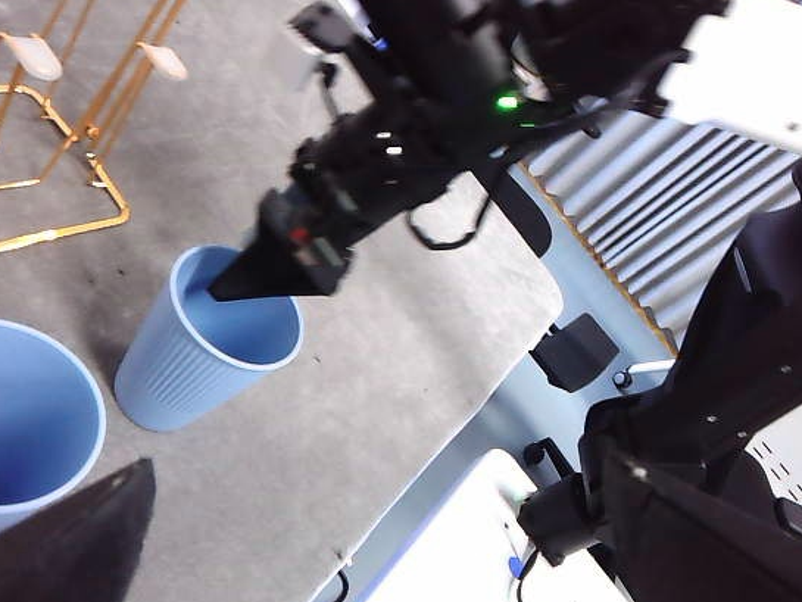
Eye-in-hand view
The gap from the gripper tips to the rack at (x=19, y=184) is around 42.9 cm.
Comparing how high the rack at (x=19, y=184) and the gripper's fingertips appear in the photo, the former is higher.
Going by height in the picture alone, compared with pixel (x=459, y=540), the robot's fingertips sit higher.
